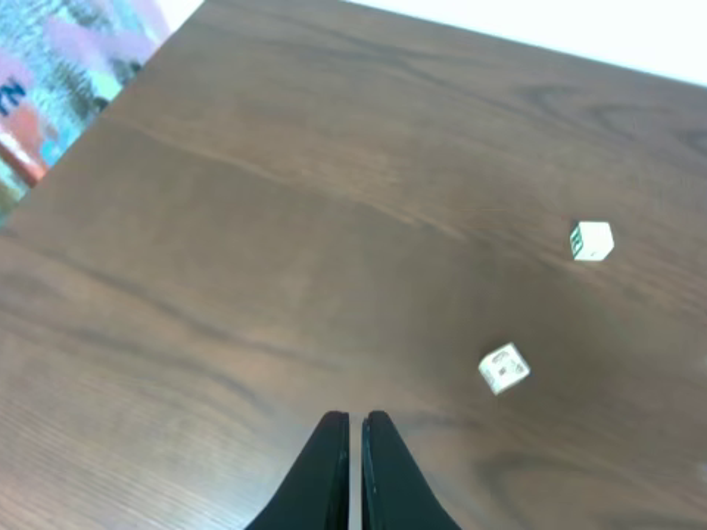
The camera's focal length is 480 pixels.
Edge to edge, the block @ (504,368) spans 0.040 m.
